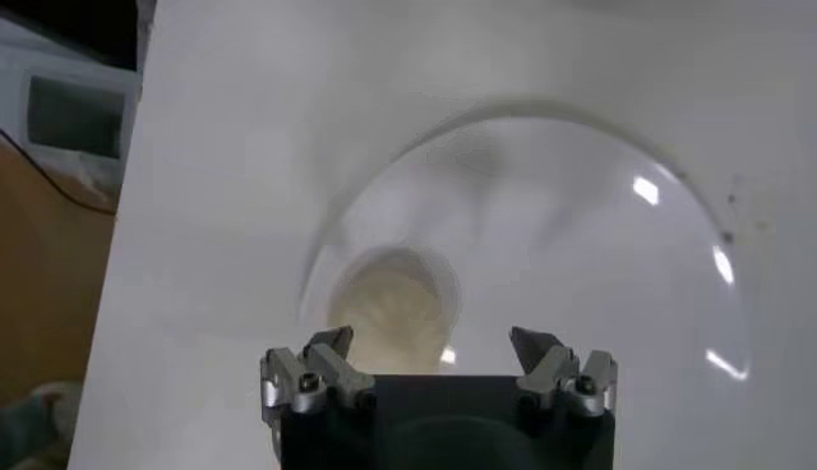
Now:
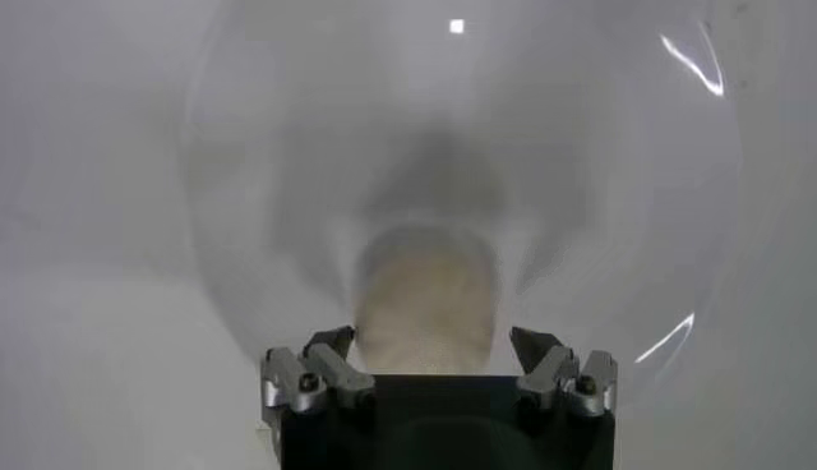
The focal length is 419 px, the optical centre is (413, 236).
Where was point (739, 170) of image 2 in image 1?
[754, 360]
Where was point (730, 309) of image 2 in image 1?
out of view
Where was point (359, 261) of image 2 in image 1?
hidden
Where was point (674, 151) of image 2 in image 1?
[698, 339]
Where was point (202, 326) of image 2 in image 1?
hidden
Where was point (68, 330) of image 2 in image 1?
[184, 420]
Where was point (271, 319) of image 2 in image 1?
hidden
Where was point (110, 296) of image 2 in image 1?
[221, 398]
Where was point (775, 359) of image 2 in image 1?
out of view
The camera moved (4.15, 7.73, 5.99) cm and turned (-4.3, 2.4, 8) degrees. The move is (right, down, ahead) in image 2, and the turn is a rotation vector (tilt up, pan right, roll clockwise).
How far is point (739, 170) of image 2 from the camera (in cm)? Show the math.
Same point in image 1: (754, 360)
Lens distortion: small
With the camera's turn undone = (754, 360) rotated by (4.3, -2.4, -8) degrees = (732, 278)
Shift in y = 278 − 170 = 108 px
Pixels from centre = 278 − 236 = 42 px
Depth = (focal length × move down − pixels from centre × move ahead) ÷ shift = (419 × 7.73 − 42 × 5.99) ÷ 108 = (3238.87 − 251.58) ÷ 108 = 2987.29 ÷ 108 = 27.7 cm
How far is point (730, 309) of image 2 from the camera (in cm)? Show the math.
Same point in image 1: out of view, so can't triangulate
Estimated depth ≈ 27.8 cm
